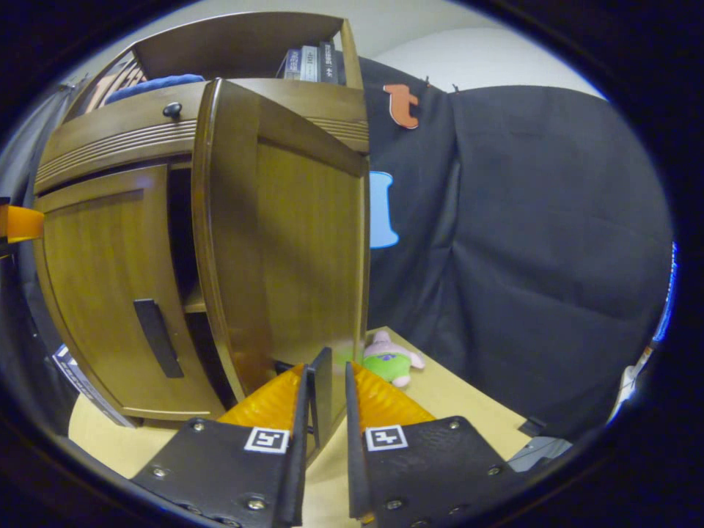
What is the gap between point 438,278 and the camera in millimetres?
1152

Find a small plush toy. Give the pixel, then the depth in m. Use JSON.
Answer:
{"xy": [386, 358], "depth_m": 0.604}

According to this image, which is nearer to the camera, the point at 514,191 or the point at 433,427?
the point at 433,427

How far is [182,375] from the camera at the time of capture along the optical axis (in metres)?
0.24

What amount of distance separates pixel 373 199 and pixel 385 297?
472mm

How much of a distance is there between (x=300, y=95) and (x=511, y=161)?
972 mm

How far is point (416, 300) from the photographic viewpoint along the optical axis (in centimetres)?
113.3

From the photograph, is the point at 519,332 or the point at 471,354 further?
the point at 471,354

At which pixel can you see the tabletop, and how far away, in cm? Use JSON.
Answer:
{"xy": [463, 396], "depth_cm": 50.5}

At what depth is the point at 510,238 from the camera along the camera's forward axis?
0.86 metres

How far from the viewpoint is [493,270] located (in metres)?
0.94

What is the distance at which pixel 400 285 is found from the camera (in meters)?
1.04

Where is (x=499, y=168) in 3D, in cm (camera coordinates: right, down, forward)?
(68.2, -49.0, 84.1)

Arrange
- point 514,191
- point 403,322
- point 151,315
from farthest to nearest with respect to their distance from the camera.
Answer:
point 403,322, point 514,191, point 151,315

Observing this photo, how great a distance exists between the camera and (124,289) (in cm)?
19.8

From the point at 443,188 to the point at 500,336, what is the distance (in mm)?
828

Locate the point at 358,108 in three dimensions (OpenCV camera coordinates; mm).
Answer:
(20, -284, 305)

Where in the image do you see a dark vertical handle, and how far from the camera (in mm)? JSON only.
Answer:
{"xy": [157, 339], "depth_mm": 215}

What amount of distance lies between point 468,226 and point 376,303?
0.61 meters

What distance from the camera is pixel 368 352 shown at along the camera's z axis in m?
0.66
